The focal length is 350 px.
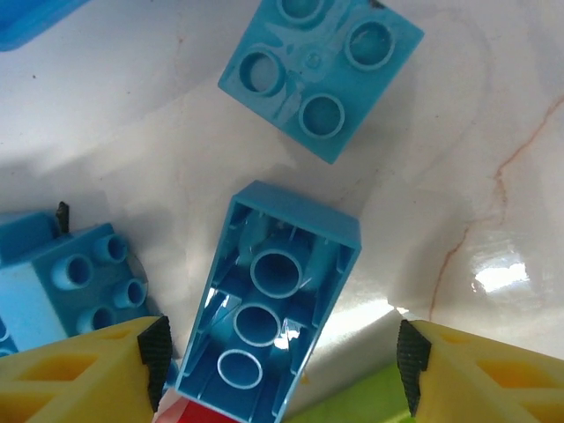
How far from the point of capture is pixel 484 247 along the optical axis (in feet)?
0.31

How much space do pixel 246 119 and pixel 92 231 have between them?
2.37 inches

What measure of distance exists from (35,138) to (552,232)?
0.15 meters

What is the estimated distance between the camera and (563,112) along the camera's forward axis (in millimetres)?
81

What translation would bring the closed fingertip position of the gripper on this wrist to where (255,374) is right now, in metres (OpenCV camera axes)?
(-0.008, 0.012, 0.004)

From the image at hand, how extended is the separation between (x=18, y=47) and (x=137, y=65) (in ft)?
0.12

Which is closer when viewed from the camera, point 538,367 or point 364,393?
point 538,367

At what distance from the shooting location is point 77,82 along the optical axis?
0.337 ft

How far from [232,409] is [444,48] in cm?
11.0

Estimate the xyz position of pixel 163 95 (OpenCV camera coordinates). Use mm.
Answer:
(-33, -33, 99)

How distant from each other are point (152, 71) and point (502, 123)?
0.09m

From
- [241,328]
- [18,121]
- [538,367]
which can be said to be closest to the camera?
[538,367]

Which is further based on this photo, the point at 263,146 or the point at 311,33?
the point at 263,146

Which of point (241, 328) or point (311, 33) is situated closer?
point (311, 33)

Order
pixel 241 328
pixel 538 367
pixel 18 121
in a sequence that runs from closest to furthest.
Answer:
pixel 538 367
pixel 241 328
pixel 18 121

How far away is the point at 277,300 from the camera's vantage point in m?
0.09

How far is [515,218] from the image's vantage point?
90 mm

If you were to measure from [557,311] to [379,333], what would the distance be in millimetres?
49

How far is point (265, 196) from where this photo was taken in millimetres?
88

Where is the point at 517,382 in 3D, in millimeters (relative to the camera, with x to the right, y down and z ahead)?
(48, 34, 69)

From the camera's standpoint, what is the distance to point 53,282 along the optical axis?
0.300 feet

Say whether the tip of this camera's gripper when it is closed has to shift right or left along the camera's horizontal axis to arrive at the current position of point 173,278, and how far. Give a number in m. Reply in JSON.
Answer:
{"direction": "left", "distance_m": 0.038}

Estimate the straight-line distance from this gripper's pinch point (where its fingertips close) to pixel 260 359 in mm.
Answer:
10

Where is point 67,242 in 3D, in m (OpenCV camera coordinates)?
(-0.061, 0.009, 0.099)

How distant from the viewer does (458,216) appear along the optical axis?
0.09 m

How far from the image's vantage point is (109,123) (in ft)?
0.34

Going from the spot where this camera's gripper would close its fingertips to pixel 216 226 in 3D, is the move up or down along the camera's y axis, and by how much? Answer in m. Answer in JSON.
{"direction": "up", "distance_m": 0.029}
